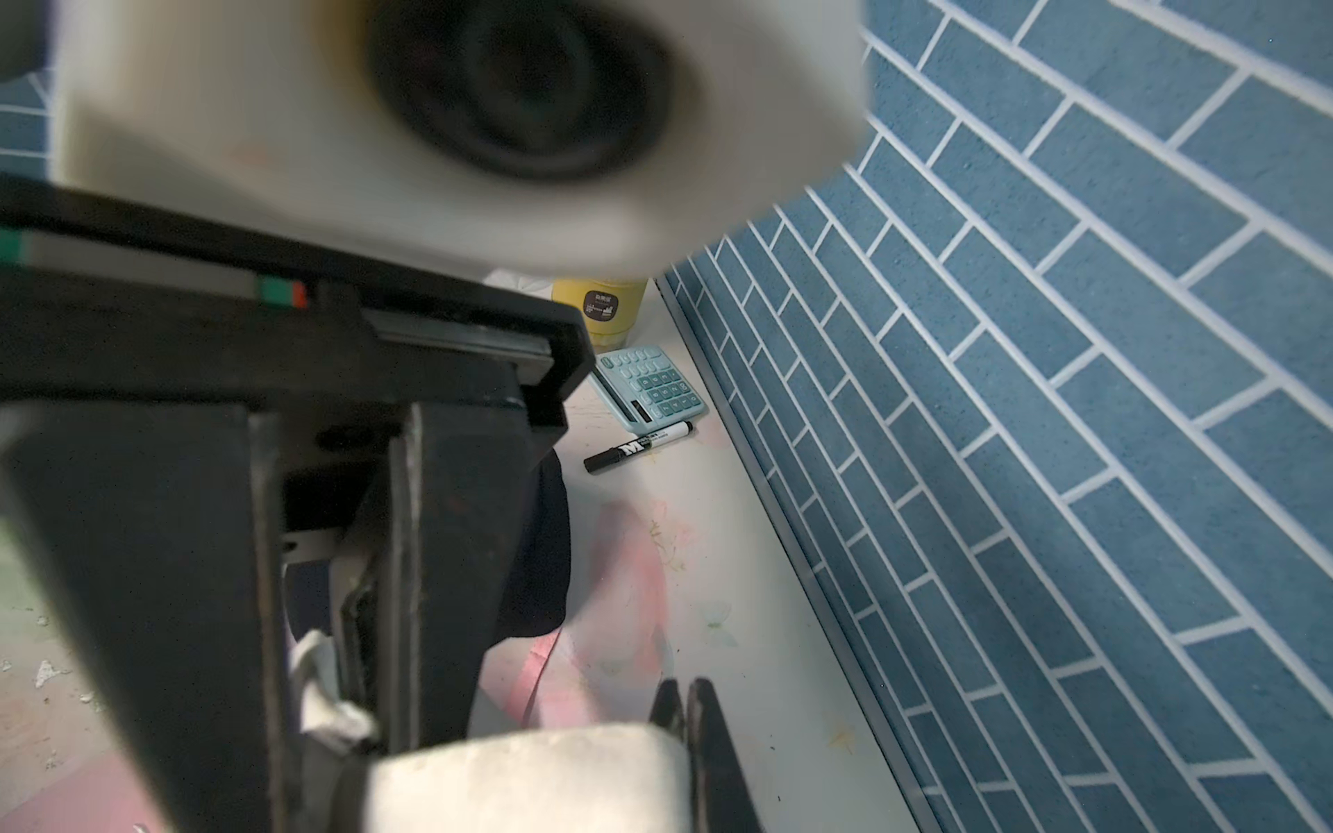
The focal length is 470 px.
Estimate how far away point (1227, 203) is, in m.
0.251
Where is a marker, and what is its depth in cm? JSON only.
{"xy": [682, 429], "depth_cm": 59.1}
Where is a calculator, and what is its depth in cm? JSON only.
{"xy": [646, 391], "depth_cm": 59.9}
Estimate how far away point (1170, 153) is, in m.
0.266
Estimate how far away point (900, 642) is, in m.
0.460
